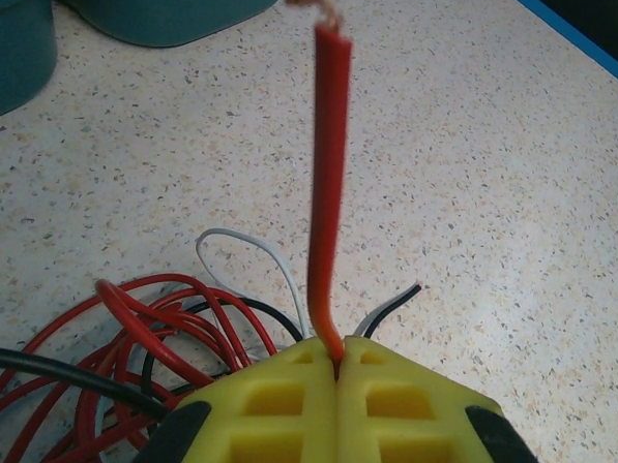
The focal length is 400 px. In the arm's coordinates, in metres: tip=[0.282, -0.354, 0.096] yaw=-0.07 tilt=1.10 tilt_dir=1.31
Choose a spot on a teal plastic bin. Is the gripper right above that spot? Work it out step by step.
Teal plastic bin: at (143, 5)
Going straight down, the gripper lands at: (263, 410)
Offset right in the image ≈ -0.088 m
Offset up in the image ≈ 0.173 m
Image right, in the arm's axes = (cos(yaw), sin(yaw)) = (cos(-0.07), sin(-0.07)) = (0.998, -0.070)
Image up, in the arm's axes = (-sin(yaw), cos(yaw)) = (0.070, 0.998)
Move = offset right × image right + offset up × image up = -0.088 × (0.998, -0.070) + 0.173 × (0.070, 0.998) = (-0.076, 0.179) m
Goal = tip + move = (0.282, -0.354) + (-0.076, 0.179) = (0.206, -0.175) m
Length of the move = √((-0.076)² + 0.179²) = 0.194 m
Lined up (within 0.02 m)? 0.194 ≥ 0.02, so no
